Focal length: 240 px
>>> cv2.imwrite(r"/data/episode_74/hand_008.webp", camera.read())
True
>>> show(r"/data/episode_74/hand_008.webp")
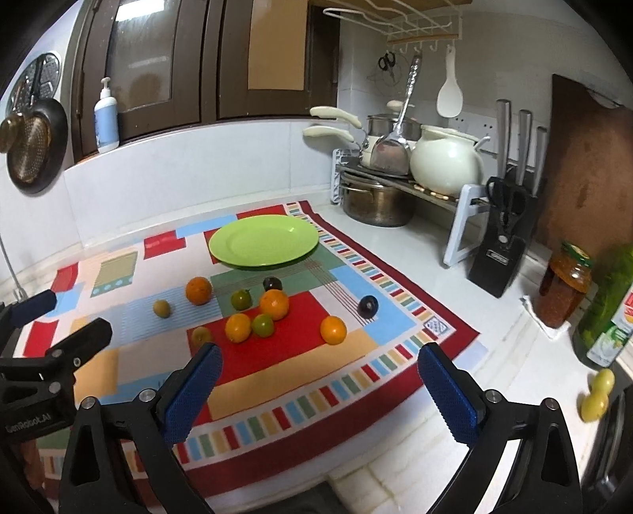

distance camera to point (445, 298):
36 centimeters
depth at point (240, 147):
50 centimeters
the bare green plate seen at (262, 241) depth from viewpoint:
48 centimeters
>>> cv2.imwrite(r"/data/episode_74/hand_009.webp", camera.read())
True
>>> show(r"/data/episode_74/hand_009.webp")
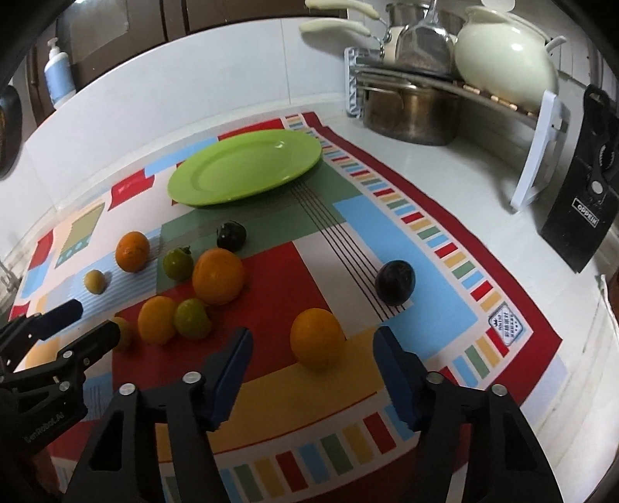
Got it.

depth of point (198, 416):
6 centimeters
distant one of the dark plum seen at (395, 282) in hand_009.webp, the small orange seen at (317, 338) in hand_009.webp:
the dark plum
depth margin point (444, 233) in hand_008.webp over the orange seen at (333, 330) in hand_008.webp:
31 centimeters
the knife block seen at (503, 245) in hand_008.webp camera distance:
32 centimeters
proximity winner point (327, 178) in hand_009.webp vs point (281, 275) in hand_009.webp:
point (281, 275) in hand_009.webp
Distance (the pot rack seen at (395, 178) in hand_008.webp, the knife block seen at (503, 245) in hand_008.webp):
27 centimeters
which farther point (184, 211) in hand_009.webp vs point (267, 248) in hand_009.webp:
point (184, 211) in hand_009.webp
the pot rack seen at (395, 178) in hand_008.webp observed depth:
49 centimeters
